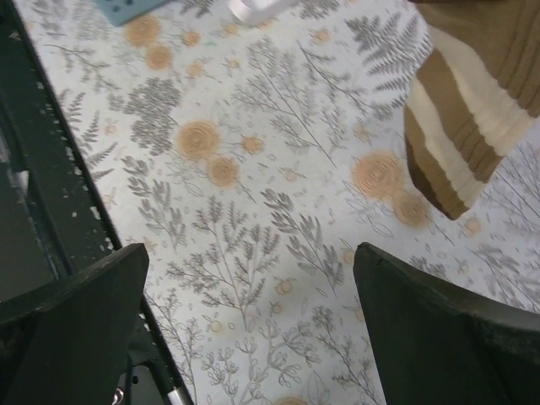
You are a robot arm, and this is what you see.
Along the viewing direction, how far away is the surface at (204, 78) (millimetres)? Its depth is about 366 millimetres.
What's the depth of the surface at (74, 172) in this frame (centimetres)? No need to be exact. Roughly 35 centimetres from the viewpoint.
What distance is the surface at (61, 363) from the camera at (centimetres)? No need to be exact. Looks like 8 centimetres.
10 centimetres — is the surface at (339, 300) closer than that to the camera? No.
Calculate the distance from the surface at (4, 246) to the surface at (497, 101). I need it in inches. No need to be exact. Around 16 inches, point to point.
